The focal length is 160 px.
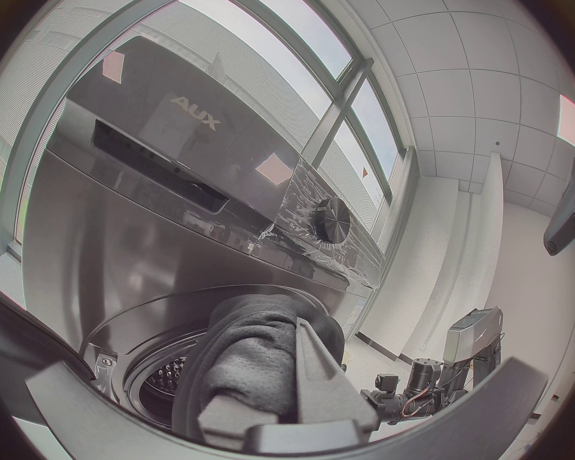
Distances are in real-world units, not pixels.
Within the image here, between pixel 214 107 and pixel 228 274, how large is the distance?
150mm

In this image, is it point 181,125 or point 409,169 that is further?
point 409,169

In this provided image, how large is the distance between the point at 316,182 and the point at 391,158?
234.4 cm

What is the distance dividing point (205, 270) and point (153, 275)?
46 millimetres

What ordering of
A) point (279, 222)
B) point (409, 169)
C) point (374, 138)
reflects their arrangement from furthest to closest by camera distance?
point (409, 169) > point (374, 138) > point (279, 222)

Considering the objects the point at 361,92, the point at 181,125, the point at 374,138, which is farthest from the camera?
the point at 374,138

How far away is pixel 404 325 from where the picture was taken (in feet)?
5.287

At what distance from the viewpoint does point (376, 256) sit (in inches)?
13.58

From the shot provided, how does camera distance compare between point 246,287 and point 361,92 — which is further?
point 361,92

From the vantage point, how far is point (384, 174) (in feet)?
5.552

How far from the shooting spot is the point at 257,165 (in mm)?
139

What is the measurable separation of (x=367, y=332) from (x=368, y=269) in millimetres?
2246

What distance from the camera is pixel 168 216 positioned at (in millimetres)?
107

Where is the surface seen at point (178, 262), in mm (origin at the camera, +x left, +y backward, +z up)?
(92, -119, -27)

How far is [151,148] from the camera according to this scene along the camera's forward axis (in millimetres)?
83

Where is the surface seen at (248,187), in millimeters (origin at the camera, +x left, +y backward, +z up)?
(33, -134, 36)

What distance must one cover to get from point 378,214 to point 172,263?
7.285 ft

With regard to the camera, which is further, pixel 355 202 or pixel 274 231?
pixel 355 202

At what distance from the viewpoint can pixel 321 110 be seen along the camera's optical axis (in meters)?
1.112

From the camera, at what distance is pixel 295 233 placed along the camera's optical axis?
174 mm

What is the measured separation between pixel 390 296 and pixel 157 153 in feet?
8.271

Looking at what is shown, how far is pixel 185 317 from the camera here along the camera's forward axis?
0.451ft

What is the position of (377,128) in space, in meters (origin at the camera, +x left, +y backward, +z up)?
(-1.014, -1.520, 1.146)
